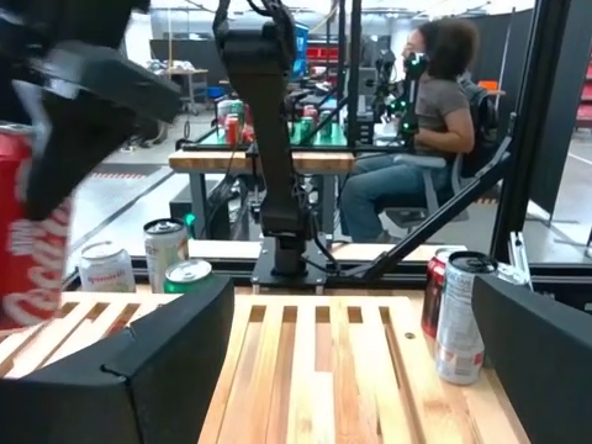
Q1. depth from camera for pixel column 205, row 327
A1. about 8.7 cm

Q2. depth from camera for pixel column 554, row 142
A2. about 305.4 cm

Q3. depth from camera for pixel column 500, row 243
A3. about 66.0 cm

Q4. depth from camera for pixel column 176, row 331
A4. about 7.4 cm

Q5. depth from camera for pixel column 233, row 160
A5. about 169.8 cm

